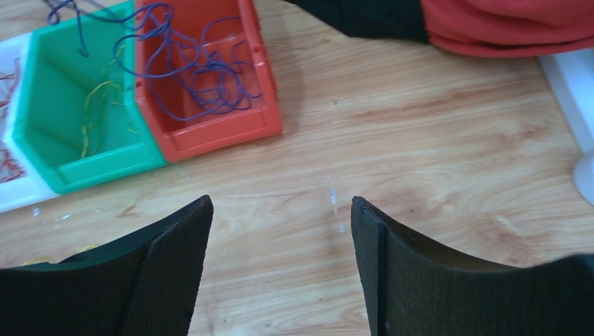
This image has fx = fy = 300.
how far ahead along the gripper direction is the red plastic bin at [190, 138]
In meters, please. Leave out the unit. 0.125
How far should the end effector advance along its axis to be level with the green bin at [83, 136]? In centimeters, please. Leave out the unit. 16.7
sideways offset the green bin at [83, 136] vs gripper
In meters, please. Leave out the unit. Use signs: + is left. 0.238
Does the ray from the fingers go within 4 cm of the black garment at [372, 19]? nope
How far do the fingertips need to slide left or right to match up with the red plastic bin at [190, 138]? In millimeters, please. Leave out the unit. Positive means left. 93
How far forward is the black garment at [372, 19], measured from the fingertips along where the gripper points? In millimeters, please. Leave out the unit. 243
